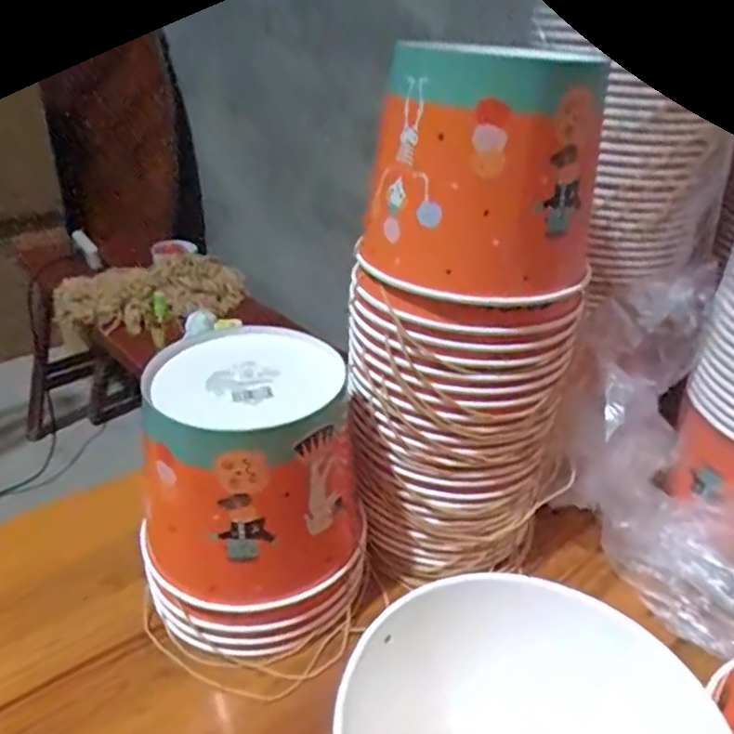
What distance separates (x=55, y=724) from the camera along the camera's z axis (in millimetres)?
387

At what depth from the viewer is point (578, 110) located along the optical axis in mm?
355

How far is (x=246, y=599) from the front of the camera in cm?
41.1

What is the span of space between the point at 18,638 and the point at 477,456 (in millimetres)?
343

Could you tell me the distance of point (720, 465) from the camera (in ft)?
1.528

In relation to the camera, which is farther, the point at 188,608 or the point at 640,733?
the point at 188,608

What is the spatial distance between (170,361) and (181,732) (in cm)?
23.3

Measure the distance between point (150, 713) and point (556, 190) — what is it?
16.11 inches

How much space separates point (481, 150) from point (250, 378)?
20.7 centimetres

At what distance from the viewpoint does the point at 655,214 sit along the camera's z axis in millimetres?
513

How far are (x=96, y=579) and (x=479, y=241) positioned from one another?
37.4 cm

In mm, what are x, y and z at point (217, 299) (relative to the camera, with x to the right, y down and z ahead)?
(-314, -142, 1320)

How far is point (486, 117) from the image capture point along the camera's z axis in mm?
351

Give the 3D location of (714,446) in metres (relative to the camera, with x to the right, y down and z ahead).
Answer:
(0.263, 0.060, 0.474)

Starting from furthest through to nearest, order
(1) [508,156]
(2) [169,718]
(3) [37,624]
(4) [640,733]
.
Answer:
(3) [37,624] > (2) [169,718] > (1) [508,156] > (4) [640,733]

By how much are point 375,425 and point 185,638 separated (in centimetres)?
20.0

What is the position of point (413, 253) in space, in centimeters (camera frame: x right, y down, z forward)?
(2.9, -7.1, 39.0)

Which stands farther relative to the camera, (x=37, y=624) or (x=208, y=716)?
(x=37, y=624)

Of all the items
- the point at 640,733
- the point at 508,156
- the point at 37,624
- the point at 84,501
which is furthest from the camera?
the point at 84,501

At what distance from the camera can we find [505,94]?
34.5cm

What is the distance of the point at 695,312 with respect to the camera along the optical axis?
486 millimetres

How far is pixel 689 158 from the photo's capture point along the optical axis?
19.57 inches
